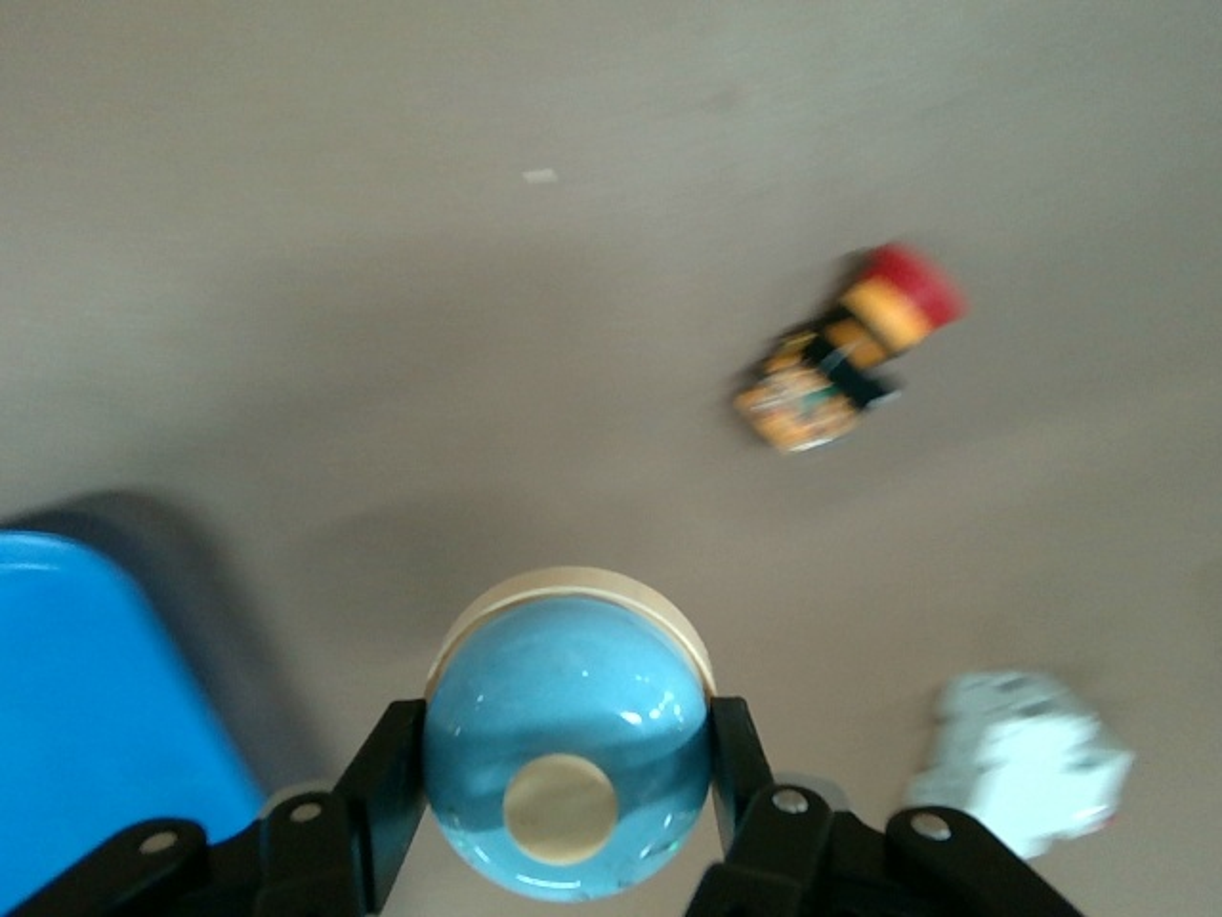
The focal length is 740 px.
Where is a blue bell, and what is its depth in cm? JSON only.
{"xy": [568, 751], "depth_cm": 13.2}
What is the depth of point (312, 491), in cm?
28.7
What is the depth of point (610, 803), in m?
0.13
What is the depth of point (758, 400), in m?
0.27
